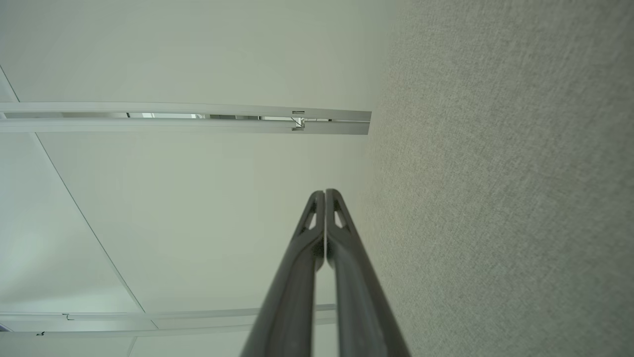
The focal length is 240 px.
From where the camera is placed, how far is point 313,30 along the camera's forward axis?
60.4cm

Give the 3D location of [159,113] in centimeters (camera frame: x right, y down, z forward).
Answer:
(-44.9, -18.3, 69.4)

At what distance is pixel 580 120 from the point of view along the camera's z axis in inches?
4.34

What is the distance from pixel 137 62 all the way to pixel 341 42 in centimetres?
52.9

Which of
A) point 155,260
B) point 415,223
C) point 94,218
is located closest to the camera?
point 415,223

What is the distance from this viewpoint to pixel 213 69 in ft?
2.10

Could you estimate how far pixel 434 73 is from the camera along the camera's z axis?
228 mm

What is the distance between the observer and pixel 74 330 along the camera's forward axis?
1.14 m

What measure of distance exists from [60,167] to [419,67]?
106.8 cm

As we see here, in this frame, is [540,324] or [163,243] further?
[163,243]

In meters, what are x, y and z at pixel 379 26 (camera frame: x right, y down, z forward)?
(0.158, -0.377, 0.605)

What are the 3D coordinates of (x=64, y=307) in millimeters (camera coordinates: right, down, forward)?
(-1197, 621, 1092)

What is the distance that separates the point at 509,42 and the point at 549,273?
138 millimetres

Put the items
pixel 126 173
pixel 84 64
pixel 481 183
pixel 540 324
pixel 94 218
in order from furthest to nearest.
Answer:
pixel 94 218 → pixel 126 173 → pixel 84 64 → pixel 481 183 → pixel 540 324

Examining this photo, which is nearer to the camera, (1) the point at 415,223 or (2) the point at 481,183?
(2) the point at 481,183

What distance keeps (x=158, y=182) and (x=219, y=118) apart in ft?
1.05

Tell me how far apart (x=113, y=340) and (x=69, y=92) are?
114.7cm

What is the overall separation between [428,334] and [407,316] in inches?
1.48

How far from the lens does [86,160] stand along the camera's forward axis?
0.75m

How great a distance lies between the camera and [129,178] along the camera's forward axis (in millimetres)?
794

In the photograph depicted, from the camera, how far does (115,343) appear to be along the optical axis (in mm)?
1094

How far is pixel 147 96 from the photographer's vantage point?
66.7 cm

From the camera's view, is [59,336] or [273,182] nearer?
[273,182]
